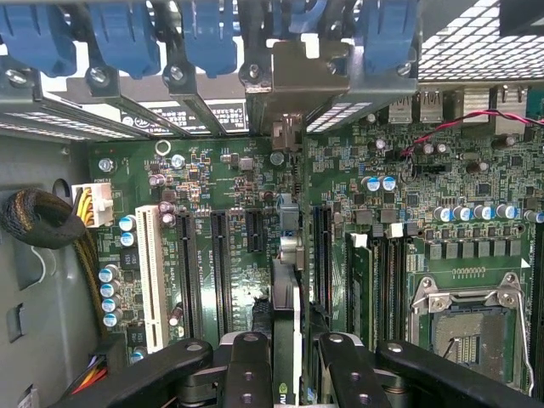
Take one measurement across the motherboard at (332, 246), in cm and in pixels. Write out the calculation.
True span ~ 27.6 cm
Edge pixels: (96, 232), (534, 259)
Span in pixels = sqrt((534 - 96)**2 + (259 - 232)**2) = 439 px
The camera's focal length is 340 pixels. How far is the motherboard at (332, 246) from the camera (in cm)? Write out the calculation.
Distance = focal length * true span / span in pixels = 340 * 27.6 / 439 = 21.4 cm
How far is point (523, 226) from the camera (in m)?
0.211
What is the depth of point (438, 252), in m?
0.208
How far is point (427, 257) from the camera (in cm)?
21.0
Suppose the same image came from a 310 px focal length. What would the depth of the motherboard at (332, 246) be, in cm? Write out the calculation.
Distance = focal length * true span / span in pixels = 310 * 27.6 / 439 = 19.5 cm
